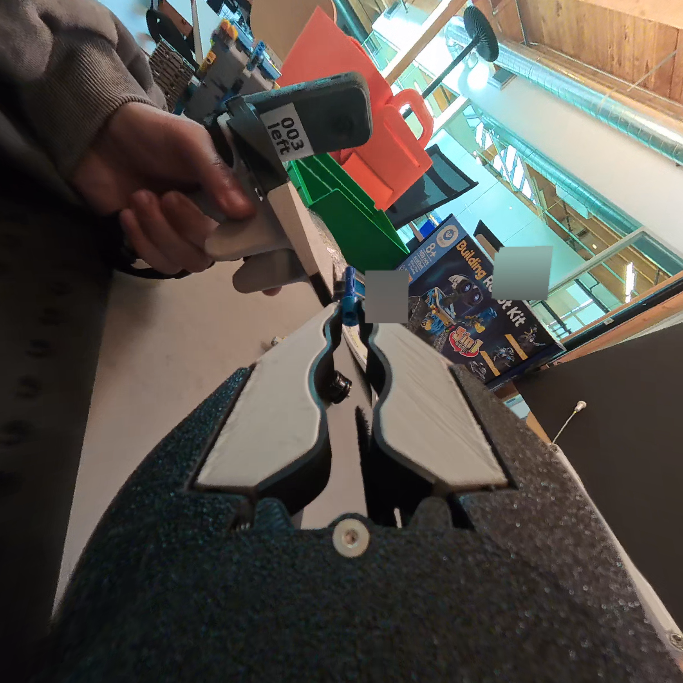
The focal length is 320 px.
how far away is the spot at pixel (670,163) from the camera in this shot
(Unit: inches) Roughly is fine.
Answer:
About 122 inches
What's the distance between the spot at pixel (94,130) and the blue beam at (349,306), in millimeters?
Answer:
About 192 millimeters
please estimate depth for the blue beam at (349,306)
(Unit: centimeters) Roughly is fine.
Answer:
About 14 centimeters
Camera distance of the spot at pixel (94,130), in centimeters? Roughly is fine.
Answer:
About 19 centimeters
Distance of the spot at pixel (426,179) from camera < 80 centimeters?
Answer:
No
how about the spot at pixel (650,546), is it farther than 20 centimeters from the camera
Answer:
Yes
